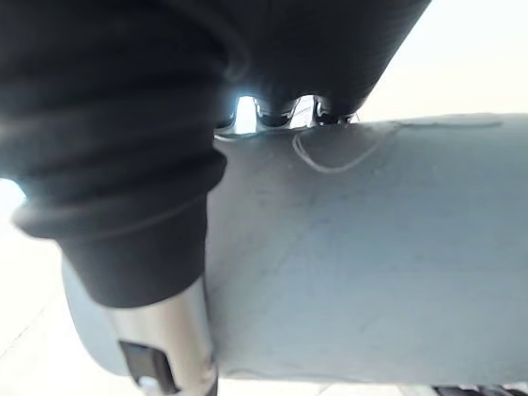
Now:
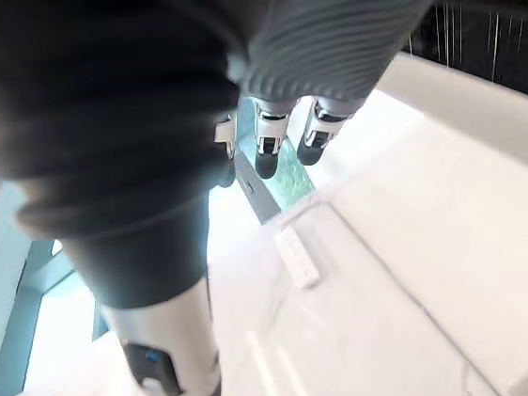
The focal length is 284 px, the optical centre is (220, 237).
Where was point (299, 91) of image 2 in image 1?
on the gripper
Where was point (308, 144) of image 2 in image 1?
moved
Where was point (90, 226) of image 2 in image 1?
on the gripper
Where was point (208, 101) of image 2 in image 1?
on the gripper
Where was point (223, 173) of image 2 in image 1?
on the gripper
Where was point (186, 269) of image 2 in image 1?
on the gripper
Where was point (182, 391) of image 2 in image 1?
on the gripper
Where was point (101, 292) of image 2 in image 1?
on the gripper
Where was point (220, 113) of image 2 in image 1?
on the gripper
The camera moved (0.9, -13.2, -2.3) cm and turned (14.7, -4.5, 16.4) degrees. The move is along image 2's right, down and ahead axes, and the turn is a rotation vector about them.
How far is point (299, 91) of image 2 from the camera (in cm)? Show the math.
In image 1: it moves with the camera, so can't triangulate
Estimated depth ≈ 9.1 cm
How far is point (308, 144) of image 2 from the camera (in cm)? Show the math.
In image 1: it moved, so can't triangulate
Estimated depth ≈ 14.6 cm
